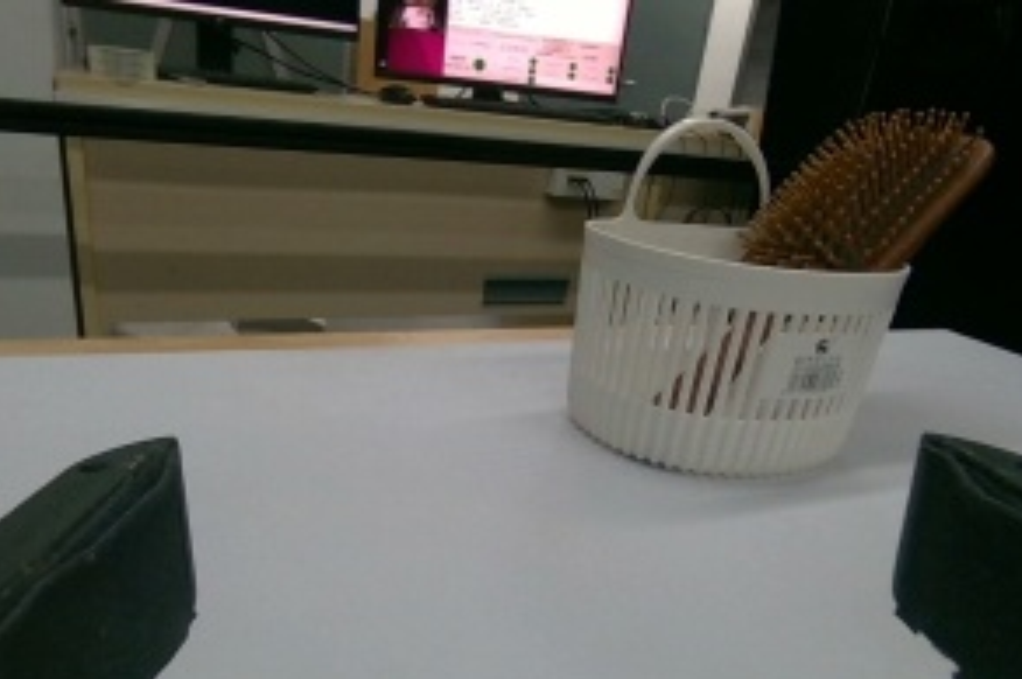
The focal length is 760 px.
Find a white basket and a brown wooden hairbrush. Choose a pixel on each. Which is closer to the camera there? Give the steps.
White basket: pixel (722, 344), depth: about 32.9 cm
Brown wooden hairbrush: pixel (869, 197), depth: about 38.0 cm
Comparison: 32.9 < 38.0
Closer to the camera: white basket
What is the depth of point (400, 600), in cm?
25.0
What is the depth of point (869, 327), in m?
0.340
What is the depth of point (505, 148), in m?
1.217
